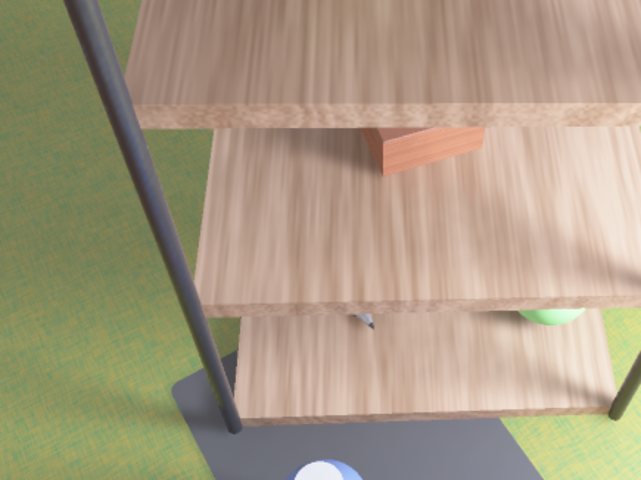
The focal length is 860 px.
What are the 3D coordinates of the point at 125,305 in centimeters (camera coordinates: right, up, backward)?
(-16.0, -5.4, -75.6)

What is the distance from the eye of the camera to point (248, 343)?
70.8cm

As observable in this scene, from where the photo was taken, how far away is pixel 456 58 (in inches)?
15.28

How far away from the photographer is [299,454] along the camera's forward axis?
0.672 metres

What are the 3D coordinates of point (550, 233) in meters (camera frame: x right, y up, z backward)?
(0.147, 0.004, -0.540)

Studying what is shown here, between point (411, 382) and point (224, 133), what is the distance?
0.798ft

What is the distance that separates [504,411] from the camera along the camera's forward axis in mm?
665

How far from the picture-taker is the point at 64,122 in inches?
34.33

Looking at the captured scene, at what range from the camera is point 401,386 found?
67.9cm

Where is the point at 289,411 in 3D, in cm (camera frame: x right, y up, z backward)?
(-2.2, -13.0, -67.5)

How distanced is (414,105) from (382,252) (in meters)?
0.178

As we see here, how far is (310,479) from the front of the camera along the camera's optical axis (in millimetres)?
531

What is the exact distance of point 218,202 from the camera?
0.569 m

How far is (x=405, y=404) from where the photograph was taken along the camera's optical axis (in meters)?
0.671
